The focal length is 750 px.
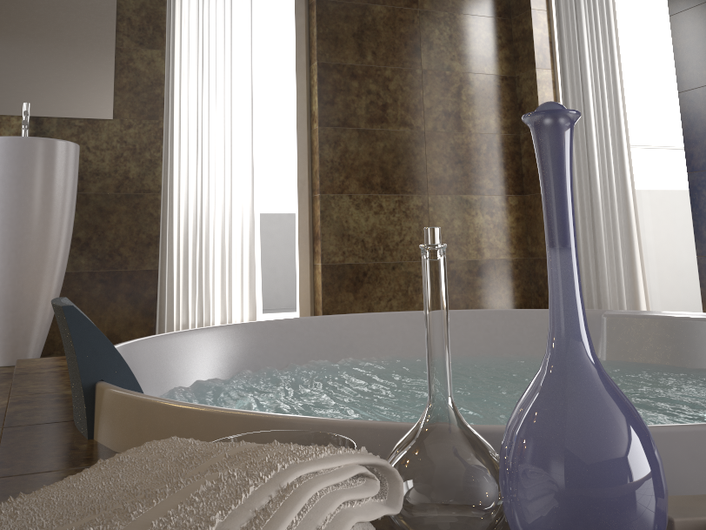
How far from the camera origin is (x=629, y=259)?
141 inches

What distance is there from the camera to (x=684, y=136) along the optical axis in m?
3.29

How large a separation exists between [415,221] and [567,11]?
139 centimetres

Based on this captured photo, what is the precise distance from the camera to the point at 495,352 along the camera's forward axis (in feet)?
8.24

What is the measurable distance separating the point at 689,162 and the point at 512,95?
1.34 metres

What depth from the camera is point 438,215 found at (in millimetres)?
4194

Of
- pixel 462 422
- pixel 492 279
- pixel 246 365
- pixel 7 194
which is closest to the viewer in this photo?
pixel 462 422

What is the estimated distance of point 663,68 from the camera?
4.15 meters

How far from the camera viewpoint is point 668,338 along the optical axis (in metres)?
2.23

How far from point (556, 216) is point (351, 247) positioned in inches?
131

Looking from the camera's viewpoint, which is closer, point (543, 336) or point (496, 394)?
point (496, 394)

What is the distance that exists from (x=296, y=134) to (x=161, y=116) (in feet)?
2.44

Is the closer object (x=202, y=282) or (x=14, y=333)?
(x=14, y=333)

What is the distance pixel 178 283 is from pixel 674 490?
298 cm

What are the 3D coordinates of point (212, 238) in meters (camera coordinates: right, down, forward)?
(-0.68, -0.13, 3.68)

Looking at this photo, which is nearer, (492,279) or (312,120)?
(312,120)

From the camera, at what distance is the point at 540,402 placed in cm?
67

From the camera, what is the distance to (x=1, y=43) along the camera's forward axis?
10.9 ft

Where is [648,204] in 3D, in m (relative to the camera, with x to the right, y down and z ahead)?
(1.63, -0.34, 4.20)

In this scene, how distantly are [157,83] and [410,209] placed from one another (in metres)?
1.50

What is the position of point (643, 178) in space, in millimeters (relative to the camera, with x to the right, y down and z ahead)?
(1613, -477, 4195)

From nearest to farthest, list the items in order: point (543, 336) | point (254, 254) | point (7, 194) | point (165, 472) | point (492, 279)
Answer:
1. point (165, 472)
2. point (543, 336)
3. point (7, 194)
4. point (254, 254)
5. point (492, 279)

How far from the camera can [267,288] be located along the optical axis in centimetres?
649
